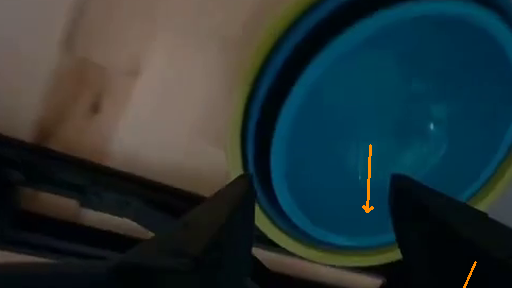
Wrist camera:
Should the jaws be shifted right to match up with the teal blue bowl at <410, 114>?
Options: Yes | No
Yes
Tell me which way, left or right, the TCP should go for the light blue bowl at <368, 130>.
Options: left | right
right
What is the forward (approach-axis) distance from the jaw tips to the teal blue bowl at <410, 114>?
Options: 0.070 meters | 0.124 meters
0.124 meters
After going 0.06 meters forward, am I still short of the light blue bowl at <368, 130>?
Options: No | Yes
Yes
